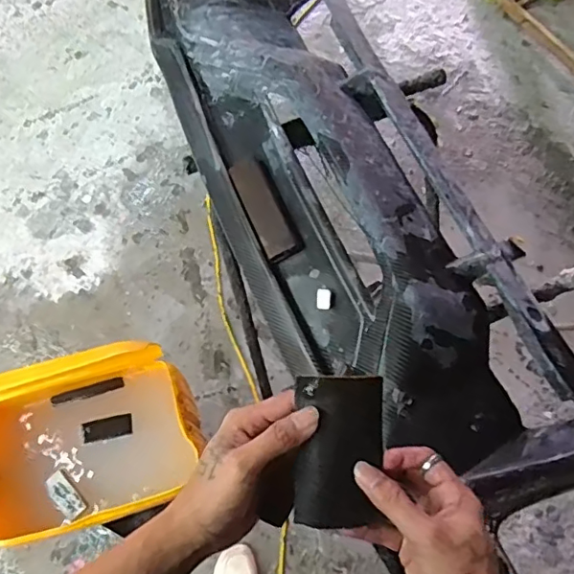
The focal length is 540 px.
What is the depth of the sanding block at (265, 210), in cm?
73.3
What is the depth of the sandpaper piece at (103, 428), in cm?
101.3
